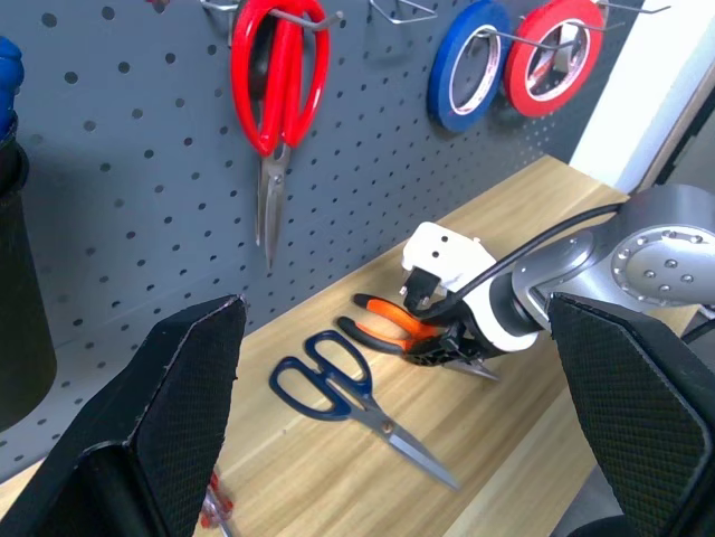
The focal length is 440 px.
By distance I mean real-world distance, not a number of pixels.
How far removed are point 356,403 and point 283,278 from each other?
14.1 centimetres

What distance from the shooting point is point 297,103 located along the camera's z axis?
0.888ft

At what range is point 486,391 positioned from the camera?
38.8 cm

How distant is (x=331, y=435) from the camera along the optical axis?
1.153ft

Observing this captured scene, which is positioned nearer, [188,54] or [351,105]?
[188,54]

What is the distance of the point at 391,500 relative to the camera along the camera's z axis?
319 mm

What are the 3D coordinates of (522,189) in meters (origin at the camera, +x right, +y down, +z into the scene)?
(0.233, -0.114, 0.617)

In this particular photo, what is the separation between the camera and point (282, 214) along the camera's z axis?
0.384 metres

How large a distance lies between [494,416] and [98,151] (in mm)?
349

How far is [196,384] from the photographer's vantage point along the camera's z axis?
0.245ft

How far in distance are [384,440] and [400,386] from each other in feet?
0.169

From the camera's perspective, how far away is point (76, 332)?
306 millimetres

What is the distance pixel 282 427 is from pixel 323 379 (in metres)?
0.054

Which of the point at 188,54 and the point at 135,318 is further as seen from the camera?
the point at 135,318

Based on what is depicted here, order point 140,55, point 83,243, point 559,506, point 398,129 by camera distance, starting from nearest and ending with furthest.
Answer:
point 140,55 < point 83,243 < point 559,506 < point 398,129

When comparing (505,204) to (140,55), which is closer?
(140,55)

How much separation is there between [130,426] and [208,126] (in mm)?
258

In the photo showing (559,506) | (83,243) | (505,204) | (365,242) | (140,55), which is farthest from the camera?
(505,204)

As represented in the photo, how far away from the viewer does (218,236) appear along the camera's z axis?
0.346m

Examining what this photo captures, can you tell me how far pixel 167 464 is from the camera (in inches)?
2.54

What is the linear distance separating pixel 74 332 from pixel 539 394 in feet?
1.236

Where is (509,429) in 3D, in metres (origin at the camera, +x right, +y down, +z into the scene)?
(0.128, 0.132, 0.364)

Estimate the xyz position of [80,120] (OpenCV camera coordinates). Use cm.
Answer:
(-14.7, -8.0, 23.1)
